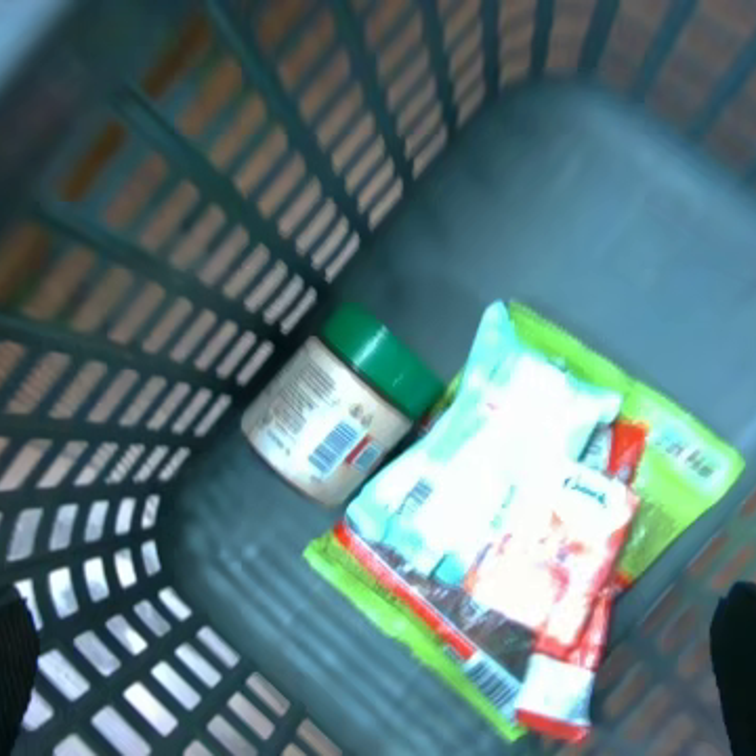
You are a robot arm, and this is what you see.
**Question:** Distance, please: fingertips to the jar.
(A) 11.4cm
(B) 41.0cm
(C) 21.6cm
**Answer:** (C) 21.6cm

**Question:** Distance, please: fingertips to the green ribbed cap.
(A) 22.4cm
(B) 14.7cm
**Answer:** (A) 22.4cm

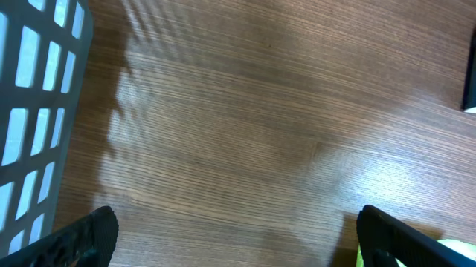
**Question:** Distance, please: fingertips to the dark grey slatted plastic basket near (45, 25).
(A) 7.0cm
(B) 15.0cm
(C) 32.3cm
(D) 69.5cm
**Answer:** (B) 15.0cm

